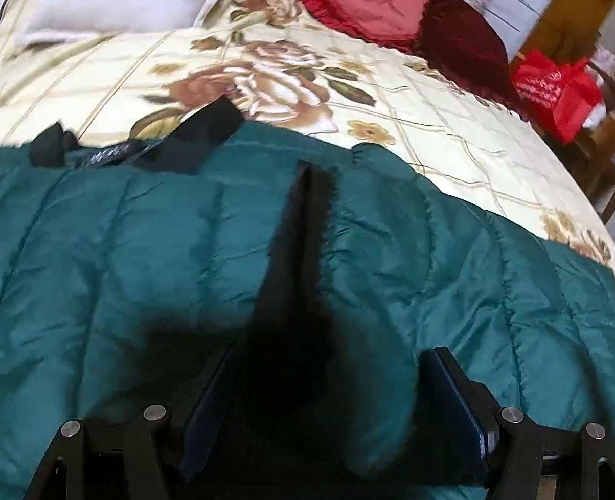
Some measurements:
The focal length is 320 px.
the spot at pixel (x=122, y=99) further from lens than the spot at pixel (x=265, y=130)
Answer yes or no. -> Yes.
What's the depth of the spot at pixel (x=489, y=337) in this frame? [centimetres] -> The spot at pixel (x=489, y=337) is at a depth of 11.1 centimeters.
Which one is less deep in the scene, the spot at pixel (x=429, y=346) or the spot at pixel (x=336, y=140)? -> When the spot at pixel (x=429, y=346) and the spot at pixel (x=336, y=140) are compared by distance to the camera, the closer is the spot at pixel (x=429, y=346).
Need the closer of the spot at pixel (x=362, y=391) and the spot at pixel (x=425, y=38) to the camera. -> Looking at the spot at pixel (x=362, y=391) and the spot at pixel (x=425, y=38), what sits nearer the lens is the spot at pixel (x=362, y=391).
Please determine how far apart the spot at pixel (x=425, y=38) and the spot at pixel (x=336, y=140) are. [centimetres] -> Between the spot at pixel (x=425, y=38) and the spot at pixel (x=336, y=140), the distance is 72.3 centimeters.
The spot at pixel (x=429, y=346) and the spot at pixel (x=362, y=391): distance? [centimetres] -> The estimated distance from the spot at pixel (x=362, y=391) to the spot at pixel (x=429, y=346) is 3.3 centimeters.
